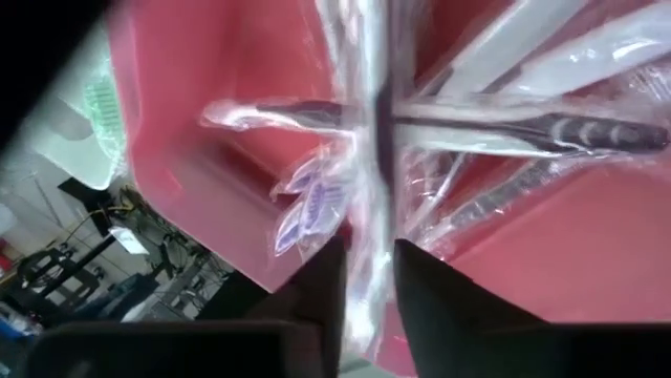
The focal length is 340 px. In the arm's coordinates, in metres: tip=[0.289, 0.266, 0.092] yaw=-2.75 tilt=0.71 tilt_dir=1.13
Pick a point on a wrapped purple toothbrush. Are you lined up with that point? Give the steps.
Wrapped purple toothbrush: pixel (367, 158)
Going straight down, the gripper lands at: (398, 209)
Gap right in the picture ≈ -0.016 m
Gap up in the picture ≈ 0.014 m
Picture right, in the arm's axes = (cos(yaw), sin(yaw)) = (cos(-2.75), sin(-2.75)) = (-0.924, -0.382)
Picture up, in the arm's axes = (-sin(yaw), cos(yaw)) = (0.382, -0.924)
Move = gap right * picture right + gap up * picture up = -0.016 * (-0.924, -0.382) + 0.014 * (0.382, -0.924) = (0.020, -0.007) m
New position = tip + move = (0.289, 0.266) + (0.020, -0.007) = (0.309, 0.259) m
Distance to move = sqrt(0.020^2 + (-0.007)^2) = 0.021 m
Lined up (within 0.02 m)? 0.021 >= 0.02, so no
